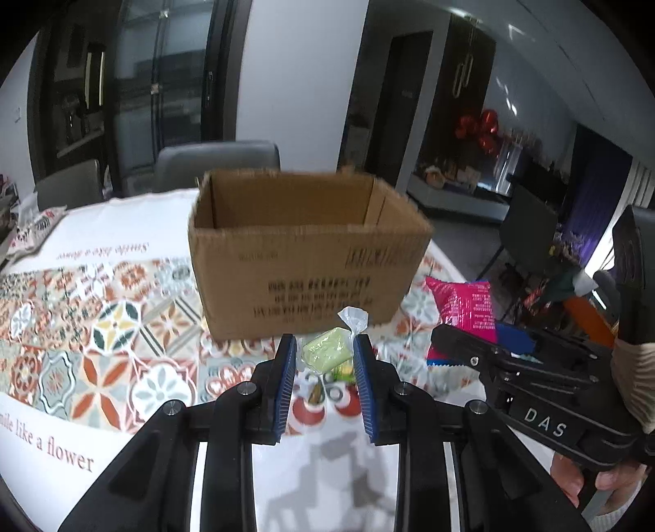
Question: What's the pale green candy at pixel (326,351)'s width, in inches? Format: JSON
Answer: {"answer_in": 1.0}

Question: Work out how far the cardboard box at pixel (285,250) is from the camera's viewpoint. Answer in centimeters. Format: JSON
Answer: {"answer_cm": 20.5}

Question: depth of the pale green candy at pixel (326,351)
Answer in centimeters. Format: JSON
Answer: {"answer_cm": 12.8}

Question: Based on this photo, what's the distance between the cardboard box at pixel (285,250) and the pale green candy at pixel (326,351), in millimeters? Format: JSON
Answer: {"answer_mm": 104}

